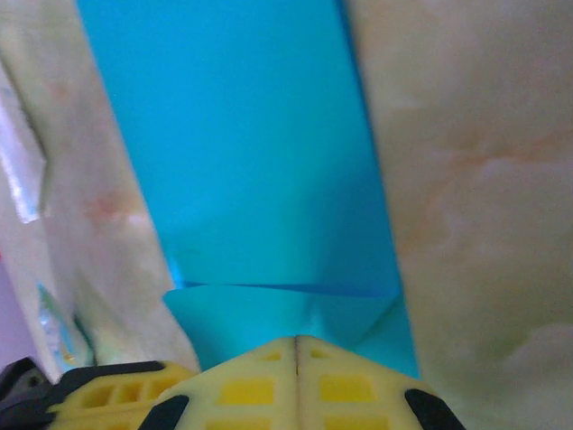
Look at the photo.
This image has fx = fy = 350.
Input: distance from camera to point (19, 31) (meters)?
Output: About 0.195 meters.
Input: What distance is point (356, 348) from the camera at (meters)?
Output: About 0.087 meters.
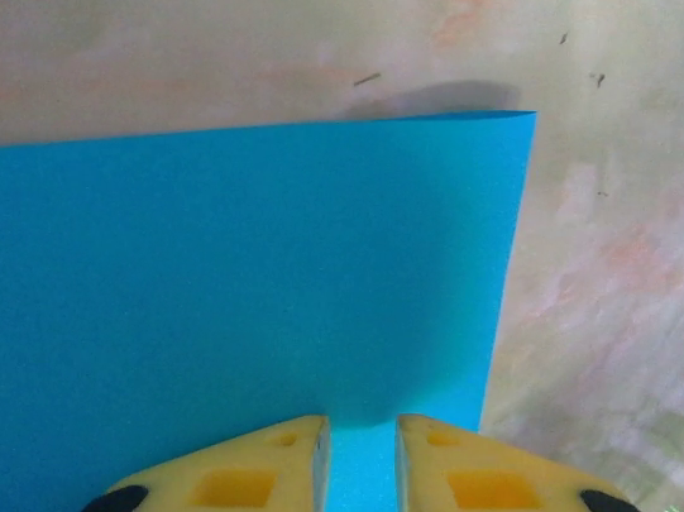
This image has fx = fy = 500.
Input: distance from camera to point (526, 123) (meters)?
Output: About 0.088 meters.
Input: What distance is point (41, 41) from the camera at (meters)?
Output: About 0.049 meters.
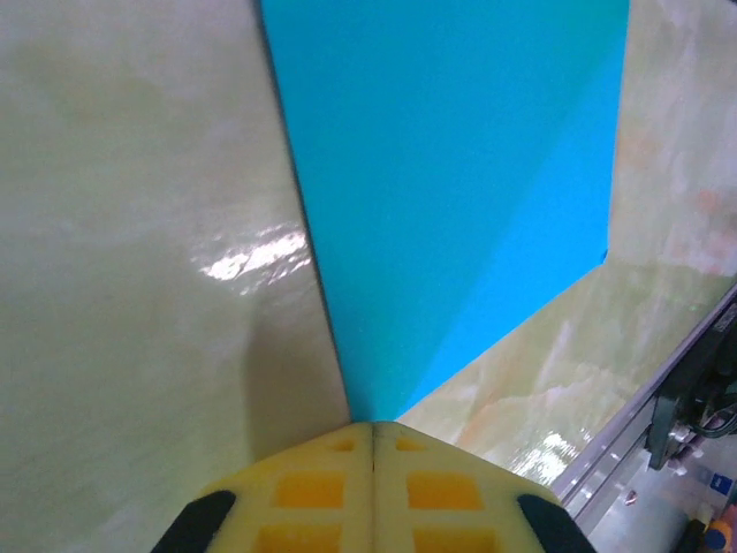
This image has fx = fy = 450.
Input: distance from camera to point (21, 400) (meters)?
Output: About 0.050 meters.
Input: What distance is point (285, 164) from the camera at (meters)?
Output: About 0.063 meters.
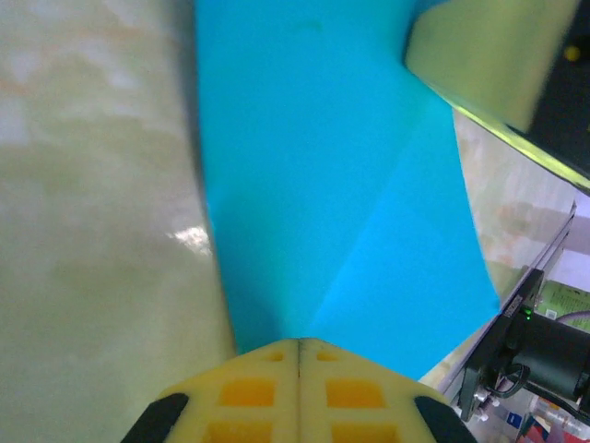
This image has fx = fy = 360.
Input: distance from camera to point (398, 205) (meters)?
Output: About 0.107 meters.
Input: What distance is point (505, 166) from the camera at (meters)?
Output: About 0.211 meters.
